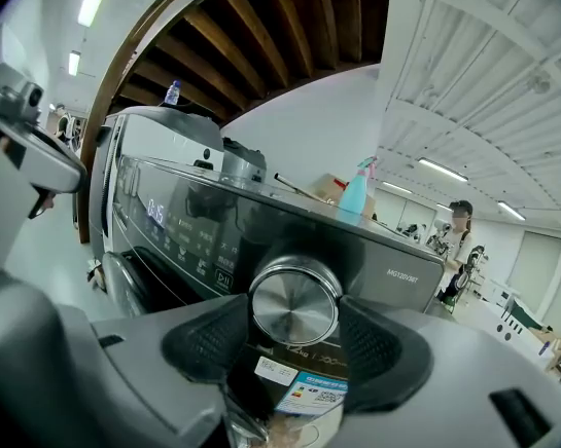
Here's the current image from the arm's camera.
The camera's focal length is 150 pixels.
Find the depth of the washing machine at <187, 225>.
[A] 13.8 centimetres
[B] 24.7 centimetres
A
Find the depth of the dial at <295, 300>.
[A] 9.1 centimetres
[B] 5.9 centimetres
A
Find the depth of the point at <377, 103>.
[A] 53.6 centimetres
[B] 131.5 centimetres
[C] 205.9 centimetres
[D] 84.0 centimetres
B
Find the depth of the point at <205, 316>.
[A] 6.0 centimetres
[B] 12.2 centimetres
A
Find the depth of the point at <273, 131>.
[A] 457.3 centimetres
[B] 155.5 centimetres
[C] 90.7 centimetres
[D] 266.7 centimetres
B
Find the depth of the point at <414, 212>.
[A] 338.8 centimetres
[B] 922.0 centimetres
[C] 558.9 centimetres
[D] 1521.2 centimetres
C
